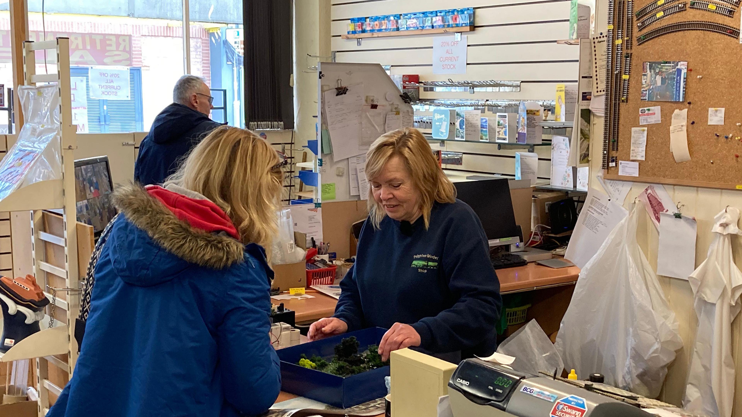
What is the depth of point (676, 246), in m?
3.316
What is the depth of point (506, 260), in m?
4.039
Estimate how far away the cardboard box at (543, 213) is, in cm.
460.9
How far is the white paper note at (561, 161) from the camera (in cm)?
469.9
